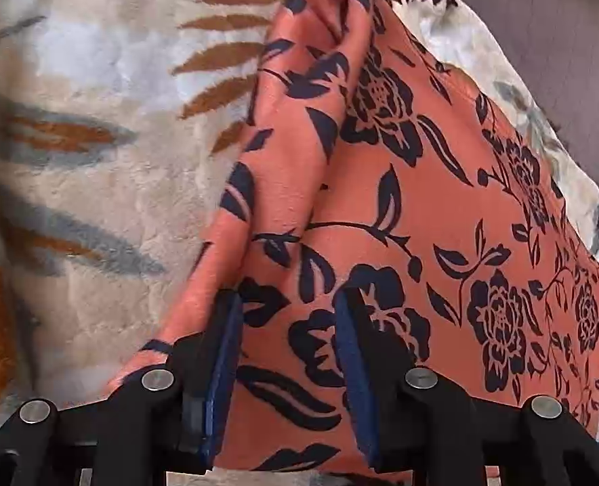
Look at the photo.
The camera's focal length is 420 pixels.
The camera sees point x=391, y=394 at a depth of 80 millimeters.
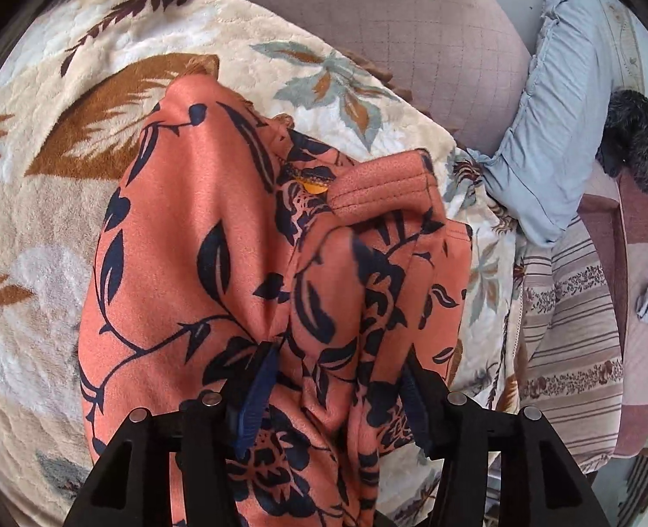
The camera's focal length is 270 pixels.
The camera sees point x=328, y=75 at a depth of 238 millimeters.
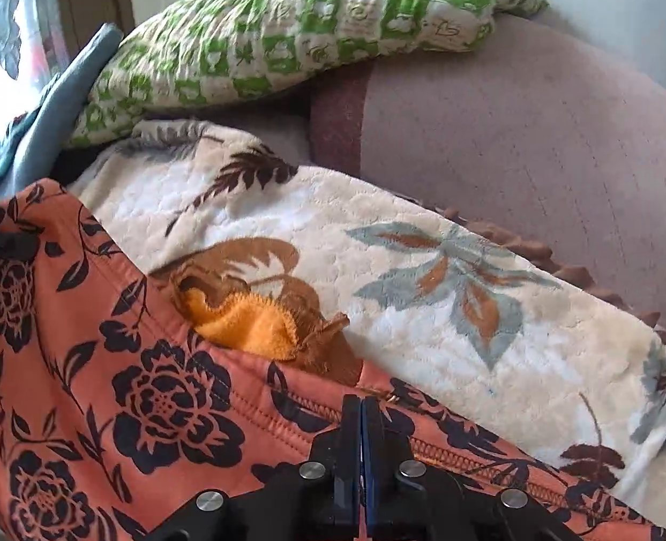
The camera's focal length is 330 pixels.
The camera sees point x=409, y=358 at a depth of 207 millimeters.
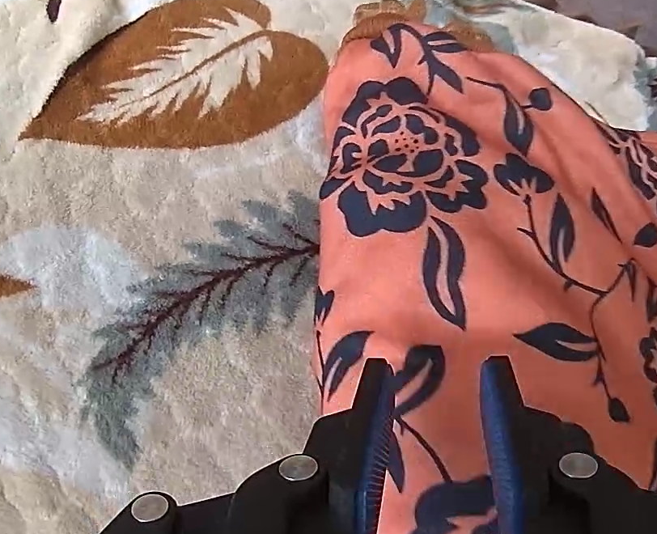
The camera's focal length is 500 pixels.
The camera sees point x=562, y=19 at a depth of 373 millimeters.
